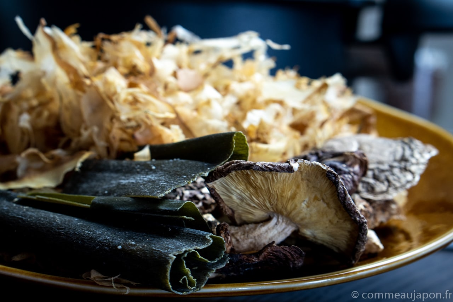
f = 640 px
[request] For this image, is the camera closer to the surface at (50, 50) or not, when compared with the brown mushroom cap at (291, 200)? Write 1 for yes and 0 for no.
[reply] 0
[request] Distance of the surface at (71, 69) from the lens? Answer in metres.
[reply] Maybe 0.239 m.
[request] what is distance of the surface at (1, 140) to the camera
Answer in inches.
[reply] Close to 10.2 in.
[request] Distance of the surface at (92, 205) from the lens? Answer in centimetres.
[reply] Its depth is about 18.6 cm.
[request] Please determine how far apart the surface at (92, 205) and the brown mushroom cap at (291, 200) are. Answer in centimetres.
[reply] Best guess: 5.8 cm.
